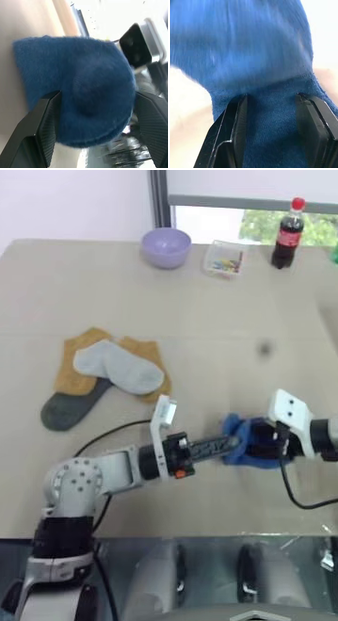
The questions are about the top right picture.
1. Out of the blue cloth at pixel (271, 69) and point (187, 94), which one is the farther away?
point (187, 94)
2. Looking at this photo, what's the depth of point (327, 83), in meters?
0.107 m
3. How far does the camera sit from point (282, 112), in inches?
3.7 in
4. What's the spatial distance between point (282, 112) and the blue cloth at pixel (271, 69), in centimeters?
3.1 cm
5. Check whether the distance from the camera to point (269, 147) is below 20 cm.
yes
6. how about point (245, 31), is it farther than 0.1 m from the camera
no
